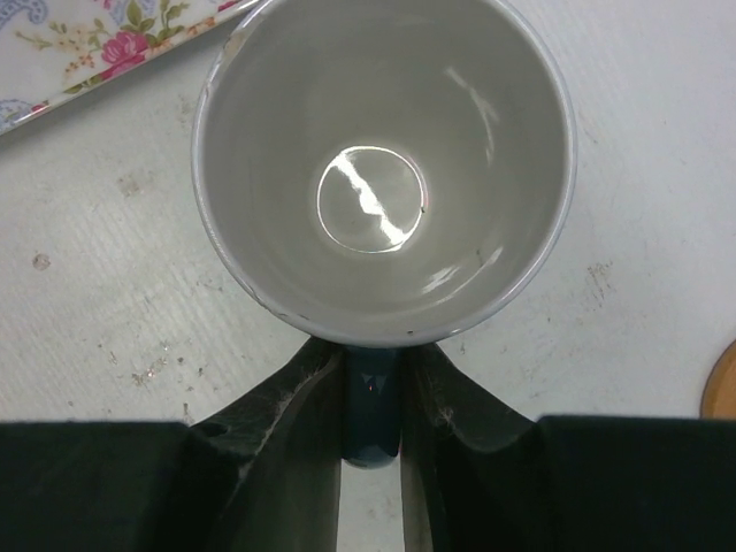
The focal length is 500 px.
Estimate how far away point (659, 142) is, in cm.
21.4
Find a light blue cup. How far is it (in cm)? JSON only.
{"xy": [381, 173], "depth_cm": 15.4}
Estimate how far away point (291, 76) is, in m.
0.119
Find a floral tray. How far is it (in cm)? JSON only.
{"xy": [13, 58], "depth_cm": 19.2}
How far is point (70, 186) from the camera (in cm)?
19.8
